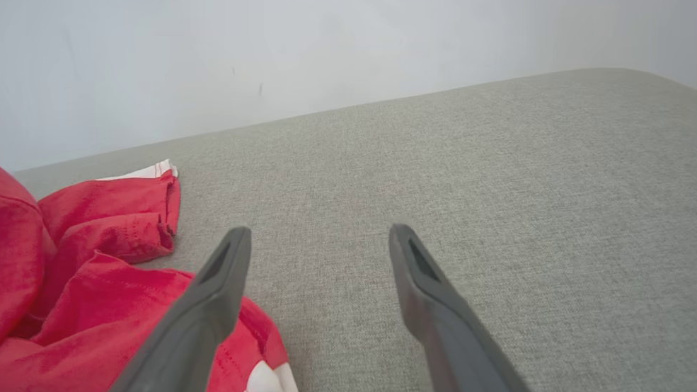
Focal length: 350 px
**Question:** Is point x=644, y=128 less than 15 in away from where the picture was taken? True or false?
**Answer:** True

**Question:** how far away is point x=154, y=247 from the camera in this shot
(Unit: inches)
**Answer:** 8.2

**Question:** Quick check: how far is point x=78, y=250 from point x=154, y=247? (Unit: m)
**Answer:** 0.042

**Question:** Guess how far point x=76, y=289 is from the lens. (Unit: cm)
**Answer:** 17.3

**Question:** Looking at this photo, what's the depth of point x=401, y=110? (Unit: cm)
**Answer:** 38.1

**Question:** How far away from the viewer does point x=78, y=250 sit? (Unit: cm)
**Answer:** 19.5

